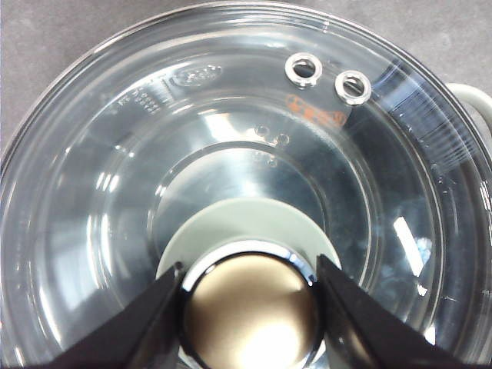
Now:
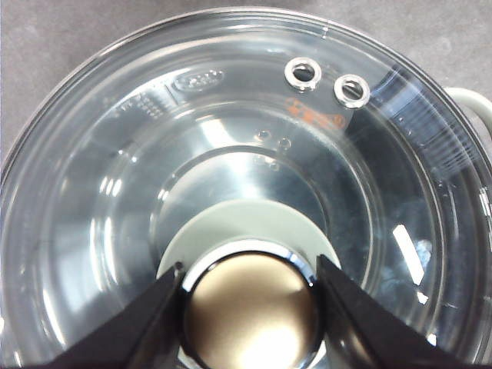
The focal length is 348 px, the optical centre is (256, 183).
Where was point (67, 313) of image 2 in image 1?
[64, 311]
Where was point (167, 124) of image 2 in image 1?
[165, 119]
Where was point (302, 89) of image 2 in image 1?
[302, 85]
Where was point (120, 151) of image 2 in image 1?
[117, 147]
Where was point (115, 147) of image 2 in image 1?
[112, 142]
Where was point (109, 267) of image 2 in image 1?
[106, 264]
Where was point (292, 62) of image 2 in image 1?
[293, 58]
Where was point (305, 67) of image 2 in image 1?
[306, 62]
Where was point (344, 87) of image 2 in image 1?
[345, 83]
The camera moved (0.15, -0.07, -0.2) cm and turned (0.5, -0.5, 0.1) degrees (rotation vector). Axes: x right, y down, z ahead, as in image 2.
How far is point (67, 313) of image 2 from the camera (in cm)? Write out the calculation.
In image 1: (64, 311)
Lens distortion: small
Without the rotation = (64, 311) rotated by (-0.5, 0.5, -0.1) degrees = (68, 314)
Disparity in x = 68 - 67 = 1 px, too small to triangulate
Depth by eye ≈ 19.1 cm
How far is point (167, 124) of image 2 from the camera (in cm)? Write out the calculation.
In image 1: (165, 119)
Lens distortion: small
Without the rotation = (165, 119) rotated by (-0.5, 0.5, -0.1) degrees = (168, 122)
Disparity in y = 122 - 124 = -2 px, too small to triangulate
Depth by eye ≈ 21.0 cm
